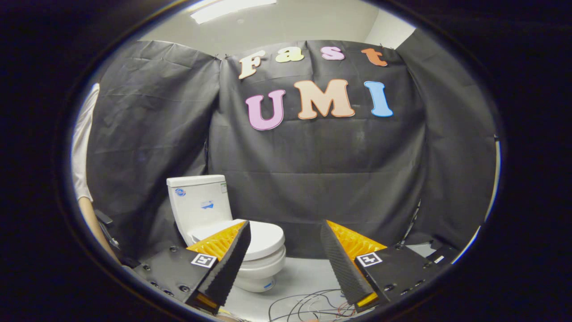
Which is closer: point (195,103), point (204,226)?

Point (204,226)

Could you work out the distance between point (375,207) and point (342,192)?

25.5 cm

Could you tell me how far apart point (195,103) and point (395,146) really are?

139.4 cm

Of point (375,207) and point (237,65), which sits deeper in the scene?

Point (237,65)

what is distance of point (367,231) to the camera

77.9 cm

